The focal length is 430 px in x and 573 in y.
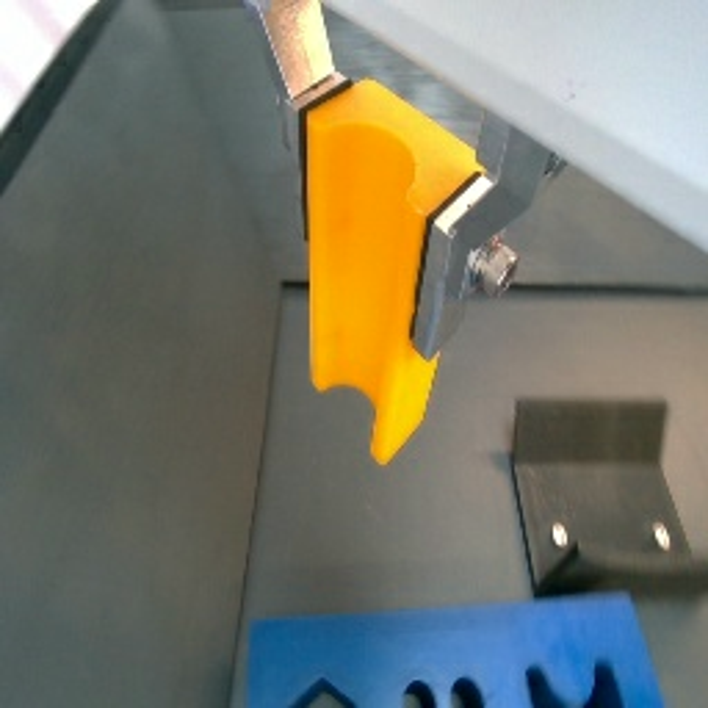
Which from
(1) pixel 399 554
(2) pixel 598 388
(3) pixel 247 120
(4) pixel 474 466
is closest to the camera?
(1) pixel 399 554

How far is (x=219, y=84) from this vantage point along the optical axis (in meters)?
0.417

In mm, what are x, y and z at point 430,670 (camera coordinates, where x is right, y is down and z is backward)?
(47, 132, -241)

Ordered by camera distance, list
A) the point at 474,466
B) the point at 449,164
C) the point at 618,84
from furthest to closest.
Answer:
the point at 474,466
the point at 449,164
the point at 618,84

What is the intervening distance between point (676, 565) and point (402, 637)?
0.169m

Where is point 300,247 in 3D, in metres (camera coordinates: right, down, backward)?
(-0.046, -0.082, -0.432)

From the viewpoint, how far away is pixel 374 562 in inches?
12.50

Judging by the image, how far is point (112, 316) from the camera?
28.4 cm

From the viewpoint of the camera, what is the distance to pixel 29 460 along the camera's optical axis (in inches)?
8.89

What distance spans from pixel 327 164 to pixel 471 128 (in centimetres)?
33.2

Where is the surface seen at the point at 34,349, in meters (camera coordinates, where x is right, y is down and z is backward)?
(-0.176, -0.003, -0.243)

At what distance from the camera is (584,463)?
344 millimetres

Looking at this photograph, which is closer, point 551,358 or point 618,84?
point 618,84

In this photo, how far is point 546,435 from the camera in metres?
0.340

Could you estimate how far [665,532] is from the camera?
1.029ft

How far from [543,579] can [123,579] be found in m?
0.267

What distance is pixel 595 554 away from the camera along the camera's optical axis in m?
0.253

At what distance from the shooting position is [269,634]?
0.250 metres

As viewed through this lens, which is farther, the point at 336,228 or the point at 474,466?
the point at 474,466

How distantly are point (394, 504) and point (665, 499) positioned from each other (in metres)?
0.209

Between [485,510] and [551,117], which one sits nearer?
[551,117]

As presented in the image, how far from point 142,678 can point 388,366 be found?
0.672 ft

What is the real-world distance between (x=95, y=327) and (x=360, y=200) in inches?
8.42
